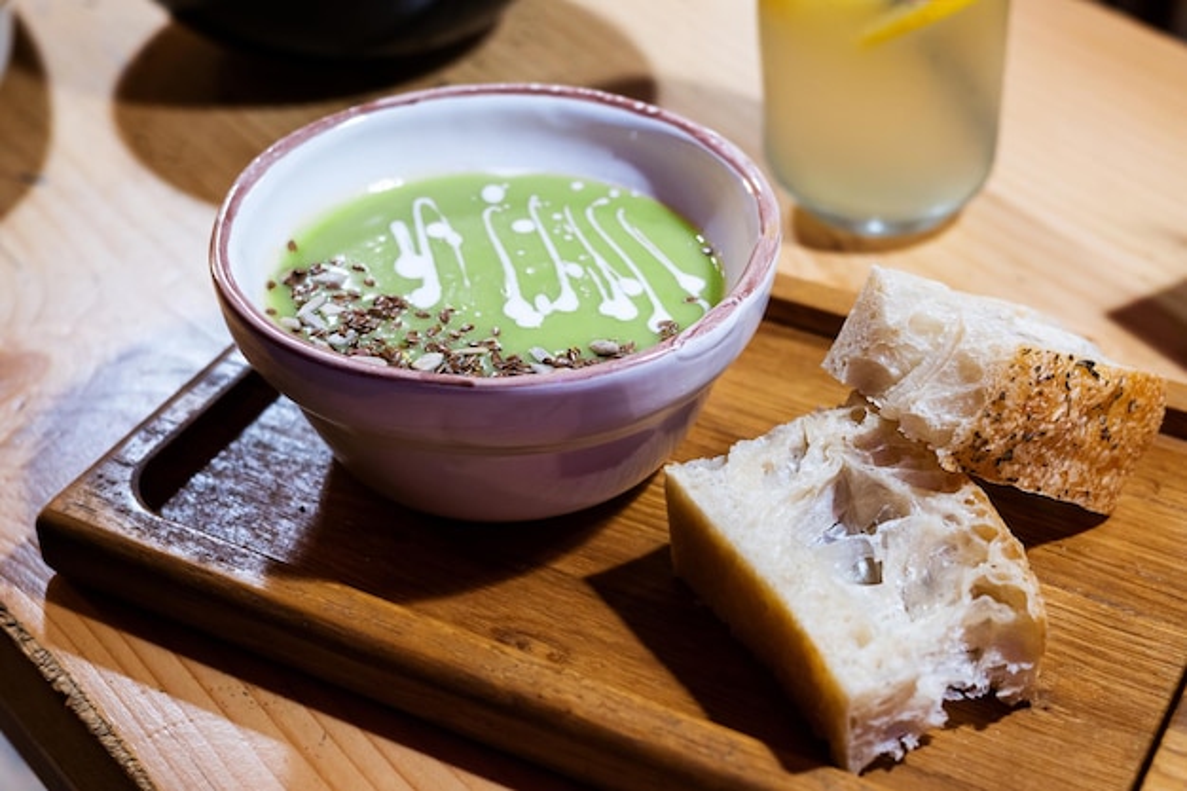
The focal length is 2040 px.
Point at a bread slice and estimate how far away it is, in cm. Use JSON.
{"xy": [859, 577], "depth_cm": 49.5}
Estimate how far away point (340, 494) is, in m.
0.542
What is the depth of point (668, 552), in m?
0.526
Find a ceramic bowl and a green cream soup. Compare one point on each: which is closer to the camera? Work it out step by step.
Ceramic bowl: at (501, 414), depth: about 48.1 cm
Green cream soup: at (495, 275), depth: about 55.0 cm
Compare the depths: 48.1 < 55.0
Closer to the camera: ceramic bowl
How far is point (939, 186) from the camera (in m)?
0.673
